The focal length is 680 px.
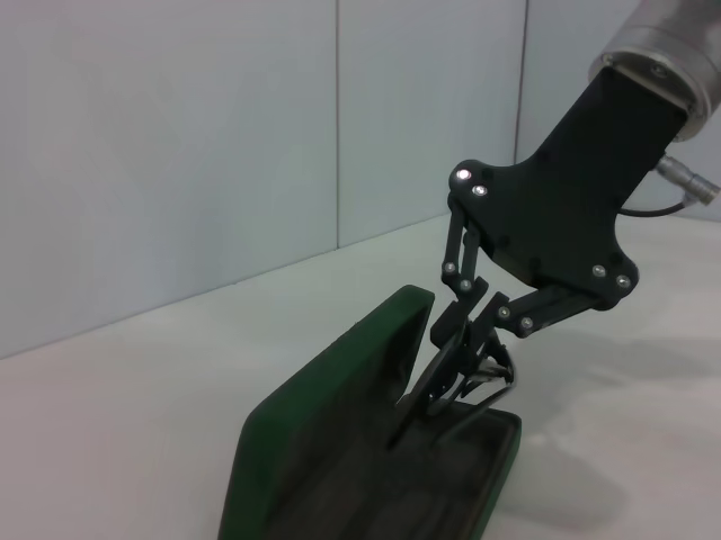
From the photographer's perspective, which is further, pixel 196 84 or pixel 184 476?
pixel 196 84

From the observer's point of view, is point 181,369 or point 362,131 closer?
point 181,369

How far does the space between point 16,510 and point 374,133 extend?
1.591 ft

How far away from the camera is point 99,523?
0.975 feet

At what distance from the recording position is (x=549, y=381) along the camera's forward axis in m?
0.42

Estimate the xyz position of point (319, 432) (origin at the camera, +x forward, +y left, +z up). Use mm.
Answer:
(254, 12, -59)

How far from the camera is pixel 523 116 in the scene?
928 mm

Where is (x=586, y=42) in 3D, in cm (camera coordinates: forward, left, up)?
(85.8, -28.9, 28.7)

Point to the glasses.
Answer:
(475, 413)

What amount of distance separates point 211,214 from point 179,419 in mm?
211

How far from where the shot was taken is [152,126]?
0.48 metres

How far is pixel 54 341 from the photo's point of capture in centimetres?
46.9

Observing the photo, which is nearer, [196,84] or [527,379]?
[527,379]

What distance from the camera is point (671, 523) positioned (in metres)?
0.30

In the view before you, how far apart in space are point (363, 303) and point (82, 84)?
256mm

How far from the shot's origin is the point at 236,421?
0.38m

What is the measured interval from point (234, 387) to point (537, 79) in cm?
66.6

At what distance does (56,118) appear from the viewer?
431mm
